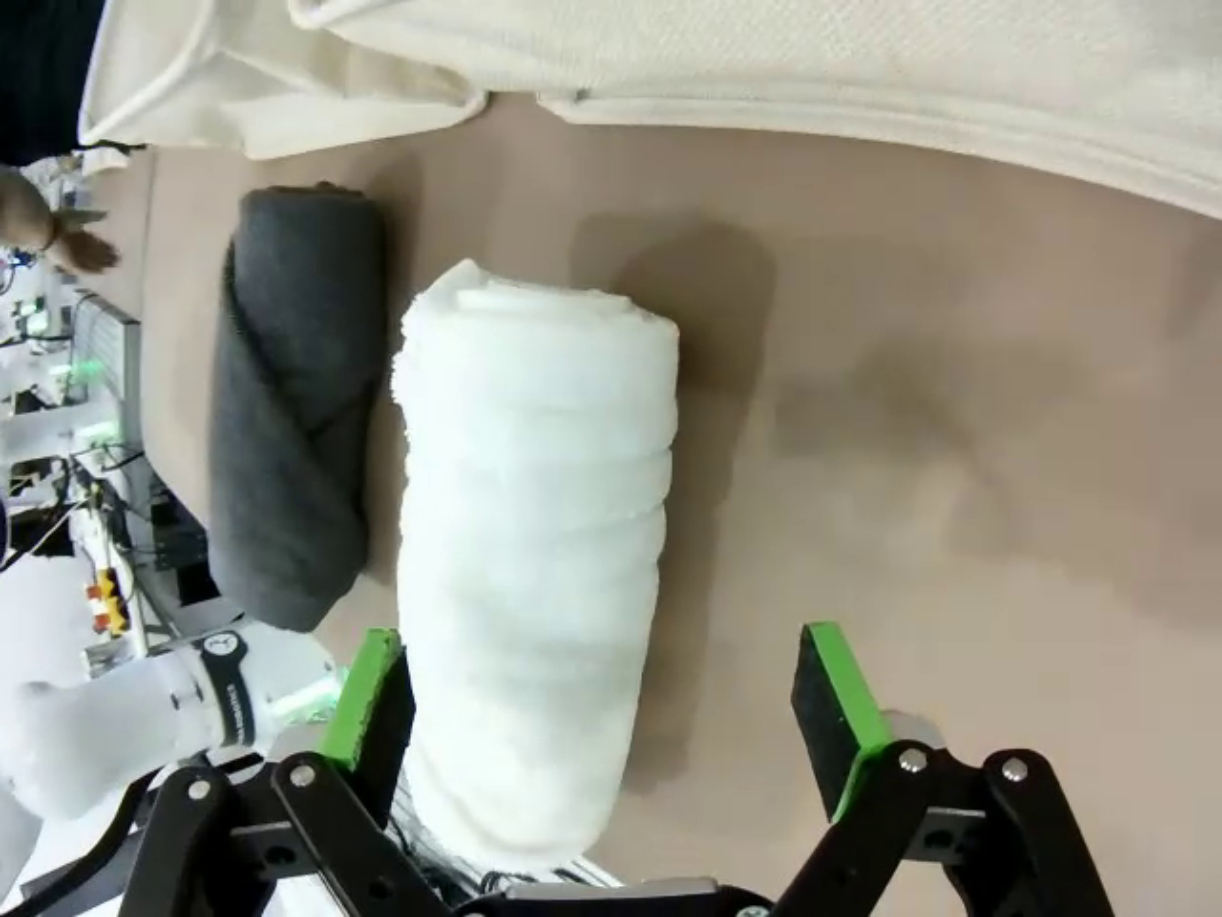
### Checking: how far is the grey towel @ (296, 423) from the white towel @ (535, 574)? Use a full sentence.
The grey towel @ (296, 423) and the white towel @ (535, 574) are 168 millimeters apart.

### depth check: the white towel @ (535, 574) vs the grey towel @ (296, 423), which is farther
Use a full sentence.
Of the white towel @ (535, 574) and the grey towel @ (296, 423), the one sitting further away is the grey towel.

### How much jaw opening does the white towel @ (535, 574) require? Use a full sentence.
Width-wise, the white towel @ (535, 574) comes in at 82 millimeters.

